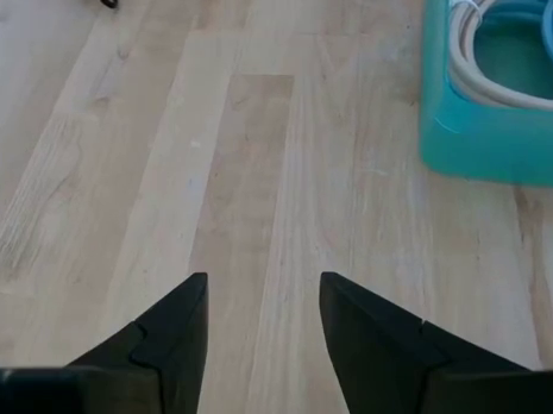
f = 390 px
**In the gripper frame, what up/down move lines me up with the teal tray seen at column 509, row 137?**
Up: 1.1 inches

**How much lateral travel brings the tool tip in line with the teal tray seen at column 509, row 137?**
Right: 5.4 inches

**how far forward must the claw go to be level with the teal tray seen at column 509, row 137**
4.2 inches

